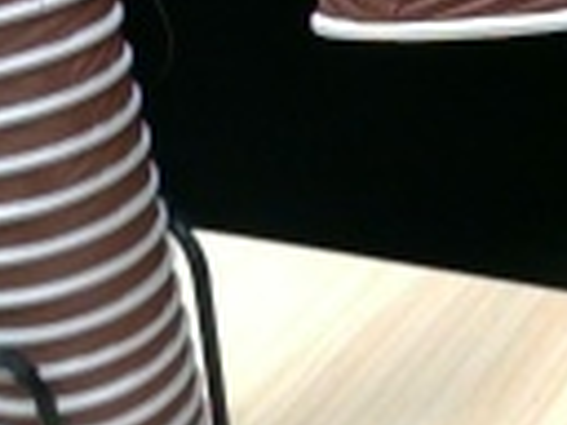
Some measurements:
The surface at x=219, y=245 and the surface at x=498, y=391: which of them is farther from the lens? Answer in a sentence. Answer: The surface at x=219, y=245 is the more distant one.
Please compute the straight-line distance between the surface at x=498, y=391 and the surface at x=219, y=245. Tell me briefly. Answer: Roughly 225 mm.
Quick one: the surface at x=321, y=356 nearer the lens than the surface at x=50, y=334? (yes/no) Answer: no
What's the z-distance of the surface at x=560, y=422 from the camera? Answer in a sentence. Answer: I'd estimate 414 mm.
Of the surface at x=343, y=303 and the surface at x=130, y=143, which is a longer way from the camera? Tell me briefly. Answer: the surface at x=343, y=303
